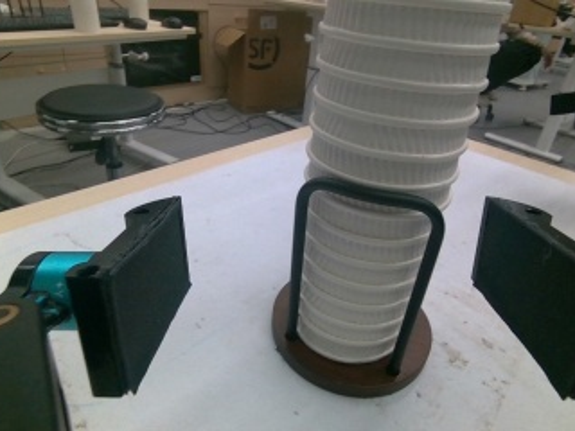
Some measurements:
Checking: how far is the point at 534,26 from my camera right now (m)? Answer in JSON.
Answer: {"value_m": 2.422}
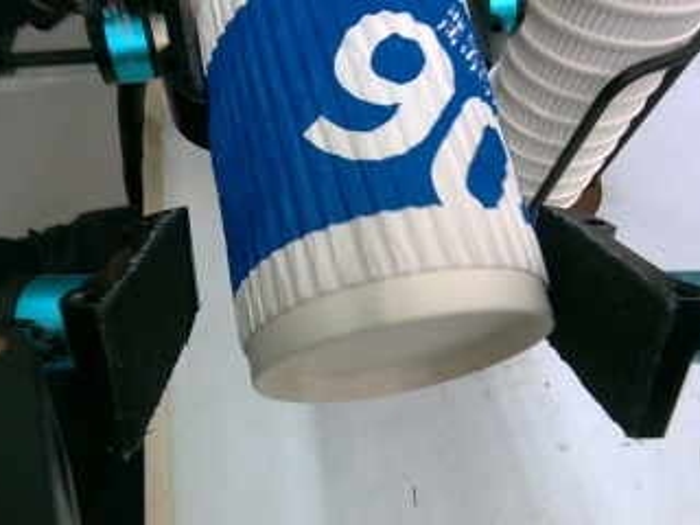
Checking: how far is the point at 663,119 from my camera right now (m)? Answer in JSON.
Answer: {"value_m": 0.382}
